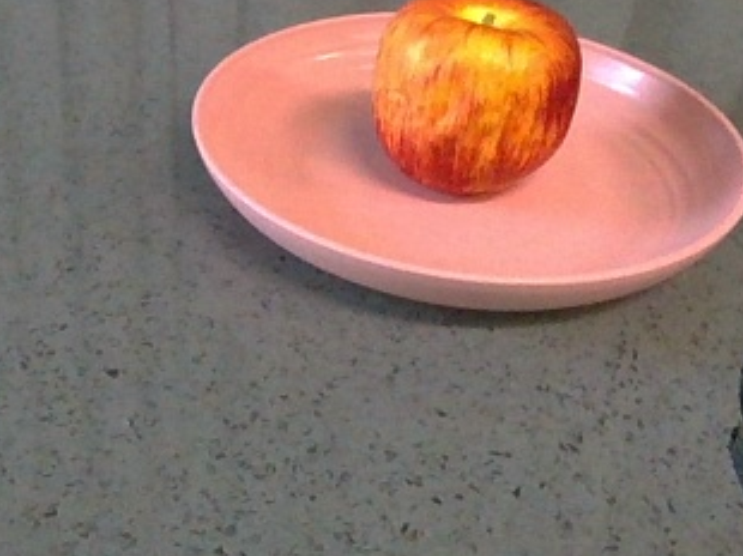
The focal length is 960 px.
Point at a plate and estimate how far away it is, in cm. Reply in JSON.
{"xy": [621, 238], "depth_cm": 31.6}
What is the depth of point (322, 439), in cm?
24.6
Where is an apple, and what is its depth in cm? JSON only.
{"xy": [478, 89], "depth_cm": 30.1}
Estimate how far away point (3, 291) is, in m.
0.30
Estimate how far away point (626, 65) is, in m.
0.39
